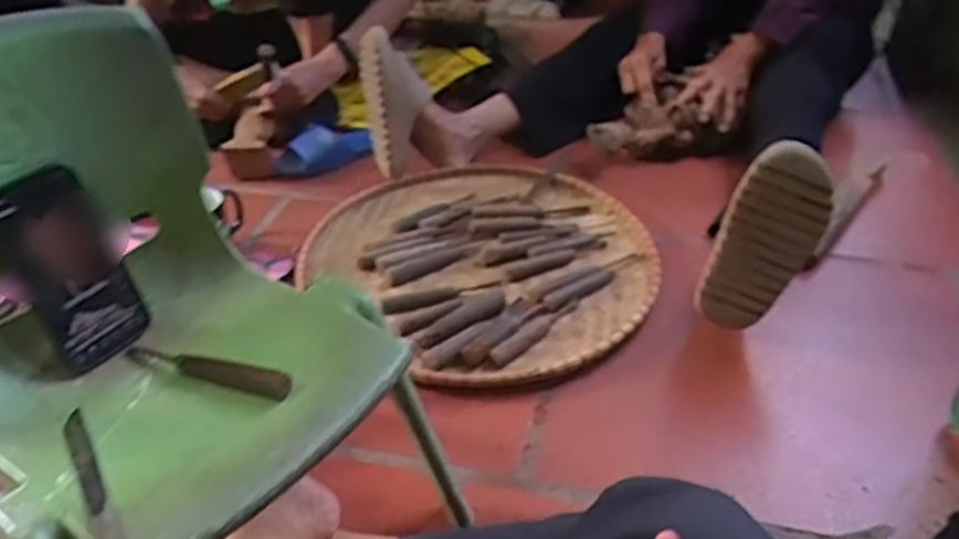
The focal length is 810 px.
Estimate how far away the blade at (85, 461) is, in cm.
58.3
